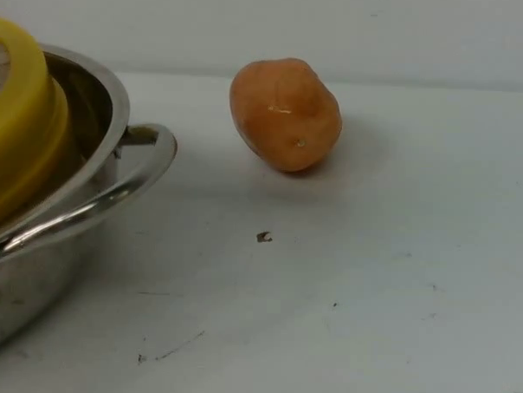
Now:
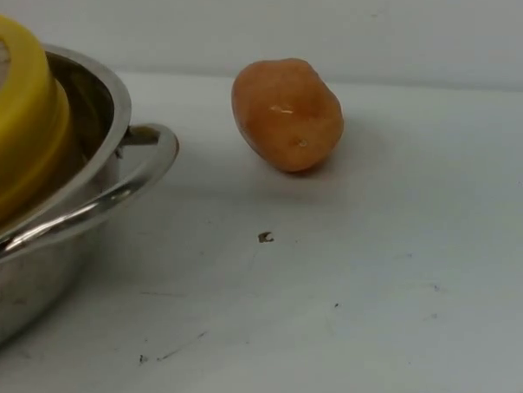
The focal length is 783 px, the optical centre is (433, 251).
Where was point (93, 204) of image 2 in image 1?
[92, 204]
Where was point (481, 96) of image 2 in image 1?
[479, 96]
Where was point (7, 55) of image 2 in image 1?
[7, 57]
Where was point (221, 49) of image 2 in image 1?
[219, 49]
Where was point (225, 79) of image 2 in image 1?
[223, 79]
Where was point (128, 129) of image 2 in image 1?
[127, 129]
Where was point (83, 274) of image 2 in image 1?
[82, 274]
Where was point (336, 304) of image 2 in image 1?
[334, 304]
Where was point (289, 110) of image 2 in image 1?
[287, 110]
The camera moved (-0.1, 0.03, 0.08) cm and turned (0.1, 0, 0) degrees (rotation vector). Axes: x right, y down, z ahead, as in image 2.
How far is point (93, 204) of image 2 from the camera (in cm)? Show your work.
Same point in image 1: (92, 204)
Lens distortion: small
Without the rotation = (92, 204) rotated by (-0.1, 0, 0) degrees = (92, 205)
Disparity in x = 92 - 93 = -1 px, too small to triangulate
Depth by eye ~ 27.8 cm
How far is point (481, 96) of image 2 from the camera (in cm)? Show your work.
Same point in image 1: (479, 96)
Lens distortion: small
Without the rotation = (479, 96) rotated by (-0.1, 0, 0) degrees = (479, 97)
Disparity in x = 479 - 481 = -2 px, too small to triangulate
Depth by eye ~ 51.2 cm
